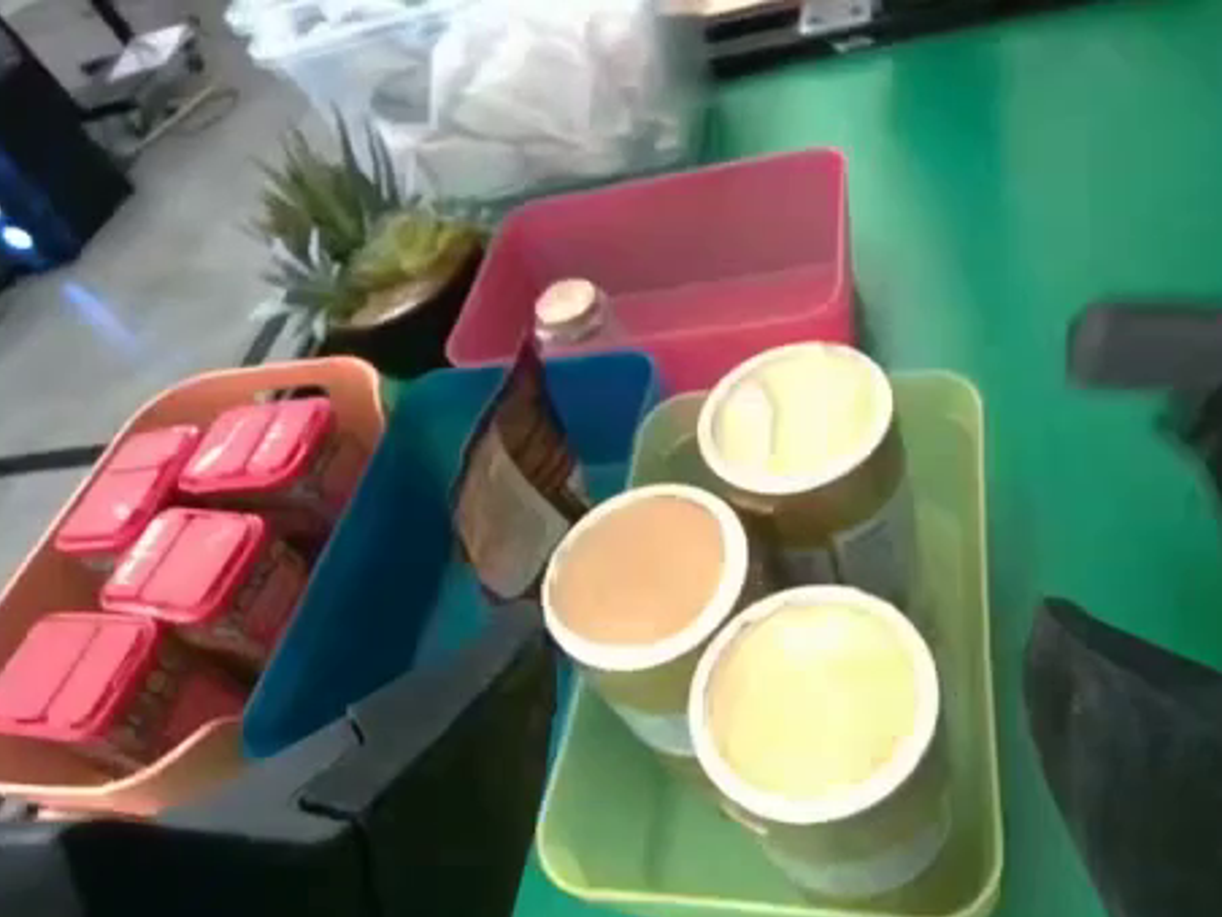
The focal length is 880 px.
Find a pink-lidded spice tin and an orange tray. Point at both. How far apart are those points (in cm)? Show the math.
Pink-lidded spice tin: pixel (206, 577), depth ~ 36.2 cm
Orange tray: pixel (9, 766), depth ~ 35.8 cm
Offset across the image ~ 11.2 cm
Depth offset = 36.2 - 35.8 = 0.4 cm
Distance = sqrt(offset across the image**2 + depth offset**2) = sqrt(11.2**2 + 0.4**2) = 11.2 cm
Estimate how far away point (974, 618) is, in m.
0.338
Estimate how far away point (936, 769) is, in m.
0.221
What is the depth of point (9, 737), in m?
0.366
